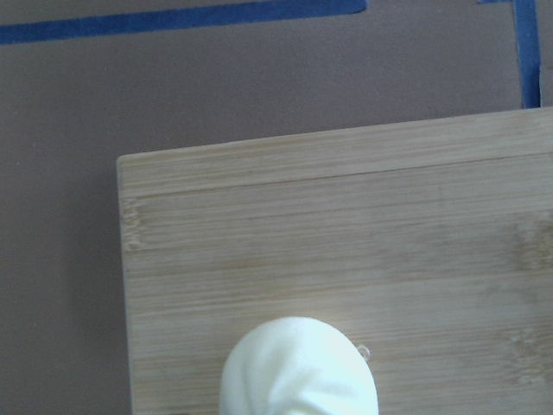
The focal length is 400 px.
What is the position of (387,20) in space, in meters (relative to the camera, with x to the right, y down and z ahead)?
(0.052, -0.087, 0.188)

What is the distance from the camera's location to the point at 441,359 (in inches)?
6.26

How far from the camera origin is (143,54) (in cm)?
19.3

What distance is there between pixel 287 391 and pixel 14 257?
146 mm

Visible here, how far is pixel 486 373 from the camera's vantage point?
0.517 ft

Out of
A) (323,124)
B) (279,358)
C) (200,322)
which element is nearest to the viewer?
(279,358)

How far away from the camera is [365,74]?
186 millimetres

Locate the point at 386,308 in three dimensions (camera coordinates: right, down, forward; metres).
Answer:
(0.044, 0.041, 0.162)

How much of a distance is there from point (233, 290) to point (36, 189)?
0.358ft

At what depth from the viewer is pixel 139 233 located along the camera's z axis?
16.9cm

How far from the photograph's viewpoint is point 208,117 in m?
0.19

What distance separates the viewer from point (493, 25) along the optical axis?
7.27 inches

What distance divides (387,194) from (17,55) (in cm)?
19.0

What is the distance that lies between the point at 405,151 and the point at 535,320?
0.276ft

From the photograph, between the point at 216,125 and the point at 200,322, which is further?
the point at 216,125

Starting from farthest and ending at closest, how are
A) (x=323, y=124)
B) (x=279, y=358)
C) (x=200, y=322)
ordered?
(x=323, y=124)
(x=200, y=322)
(x=279, y=358)

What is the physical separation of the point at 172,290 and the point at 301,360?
0.06m

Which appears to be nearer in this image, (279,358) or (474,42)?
(279,358)

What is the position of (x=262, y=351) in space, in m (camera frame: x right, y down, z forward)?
(-0.005, 0.052, 0.142)

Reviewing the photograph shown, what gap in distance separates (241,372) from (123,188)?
9.1cm

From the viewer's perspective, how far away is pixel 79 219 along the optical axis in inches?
7.42

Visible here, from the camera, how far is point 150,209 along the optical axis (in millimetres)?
170

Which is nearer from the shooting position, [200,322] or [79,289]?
[200,322]
